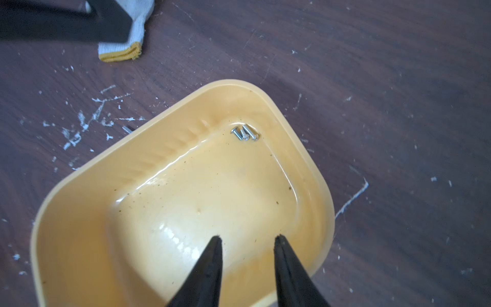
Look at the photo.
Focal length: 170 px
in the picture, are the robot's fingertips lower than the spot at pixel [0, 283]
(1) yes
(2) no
(2) no
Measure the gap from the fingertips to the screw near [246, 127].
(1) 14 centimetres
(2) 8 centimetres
(1) 14 centimetres
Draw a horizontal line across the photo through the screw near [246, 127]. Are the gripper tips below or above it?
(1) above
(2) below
(2) below
